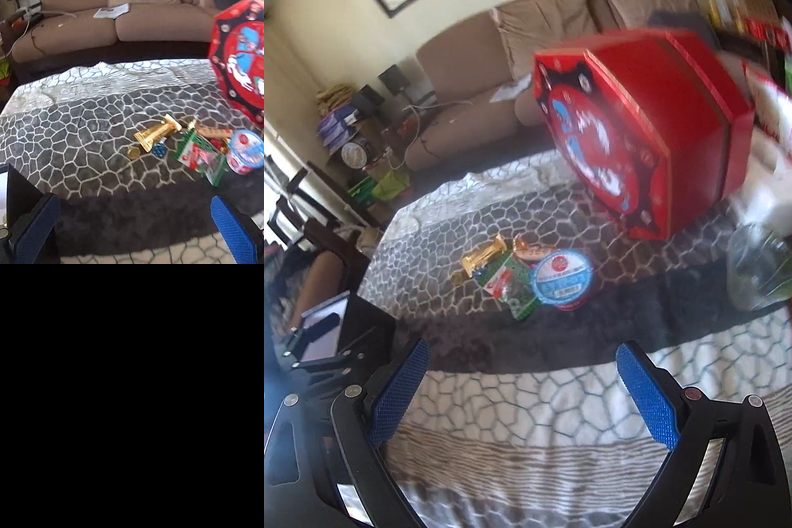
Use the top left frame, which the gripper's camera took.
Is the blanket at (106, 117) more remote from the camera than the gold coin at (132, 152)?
Yes.
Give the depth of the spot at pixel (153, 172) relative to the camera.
29.1 cm.
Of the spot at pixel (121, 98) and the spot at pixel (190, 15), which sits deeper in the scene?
The spot at pixel (190, 15).
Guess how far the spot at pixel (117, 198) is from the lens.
26.6 cm.
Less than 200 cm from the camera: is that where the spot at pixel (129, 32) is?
Yes.
